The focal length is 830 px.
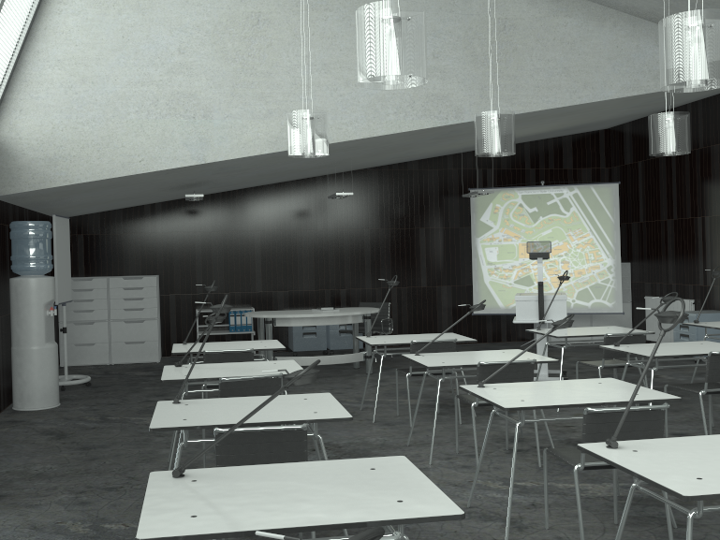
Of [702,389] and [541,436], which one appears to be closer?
[702,389]

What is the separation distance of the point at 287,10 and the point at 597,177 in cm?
671

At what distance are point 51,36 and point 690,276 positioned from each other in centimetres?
826

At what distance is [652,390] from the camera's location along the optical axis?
14.1 ft

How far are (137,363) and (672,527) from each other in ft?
26.9

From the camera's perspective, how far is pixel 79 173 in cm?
756

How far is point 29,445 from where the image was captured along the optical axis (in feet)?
20.4

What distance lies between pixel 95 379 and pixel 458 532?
21.4ft

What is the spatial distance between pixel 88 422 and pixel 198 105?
3066 millimetres

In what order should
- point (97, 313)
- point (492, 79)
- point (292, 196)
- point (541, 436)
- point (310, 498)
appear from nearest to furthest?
point (310, 498) → point (541, 436) → point (492, 79) → point (97, 313) → point (292, 196)

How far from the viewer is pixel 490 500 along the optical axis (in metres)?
4.68

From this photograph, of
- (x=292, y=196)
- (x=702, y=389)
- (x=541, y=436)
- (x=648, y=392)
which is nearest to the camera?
(x=648, y=392)

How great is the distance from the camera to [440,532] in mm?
4157

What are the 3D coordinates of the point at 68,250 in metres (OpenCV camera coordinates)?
(-3.29, -0.22, 9.26)

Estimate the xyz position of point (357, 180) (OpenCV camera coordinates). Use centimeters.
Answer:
(-4, -132, 1220)

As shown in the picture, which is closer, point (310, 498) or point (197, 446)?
point (310, 498)

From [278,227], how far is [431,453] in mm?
6939

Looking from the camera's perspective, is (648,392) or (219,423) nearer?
(219,423)

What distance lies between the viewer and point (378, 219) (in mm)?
12263

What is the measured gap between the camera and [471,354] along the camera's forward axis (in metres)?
5.97

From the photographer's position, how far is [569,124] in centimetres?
1099

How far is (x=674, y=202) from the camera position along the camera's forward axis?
37.1 feet

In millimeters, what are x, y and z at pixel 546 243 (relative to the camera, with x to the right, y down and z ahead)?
(1972, -279, 8873)
